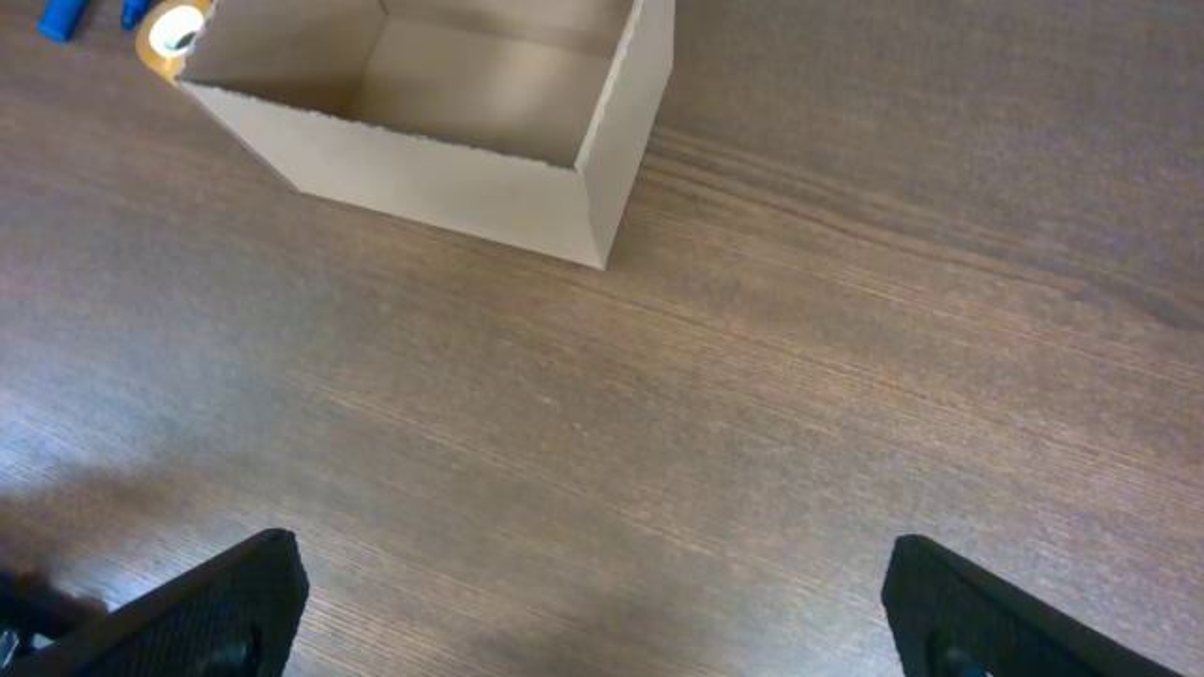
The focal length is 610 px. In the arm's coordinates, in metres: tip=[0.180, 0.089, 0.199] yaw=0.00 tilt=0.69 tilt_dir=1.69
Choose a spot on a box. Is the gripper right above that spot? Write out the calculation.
Box: at (454, 113)
Going straight down, the gripper lands at: (641, 514)
Offset right in the picture ≈ -0.109 m
Offset up in the picture ≈ 0.232 m
Picture right, in the arm's axes = (cos(yaw), sin(yaw)) = (cos(0.00), sin(0.00)) = (1.000, 0.000)
Picture up, in the arm's axes = (-sin(yaw), cos(yaw)) = (0.000, 1.000)
Move = offset right × picture right + offset up × picture up = -0.109 × (1.000, 0.000) + 0.232 × (0.000, 1.000) = (-0.109, 0.232) m
New position = tip + move = (0.180, 0.089) + (-0.109, 0.232) = (0.071, 0.321) m
Distance to move = √((-0.109)² + 0.232²) = 0.256 m
Lined up (within 0.02 m)? 0.256 ≥ 0.02, so no
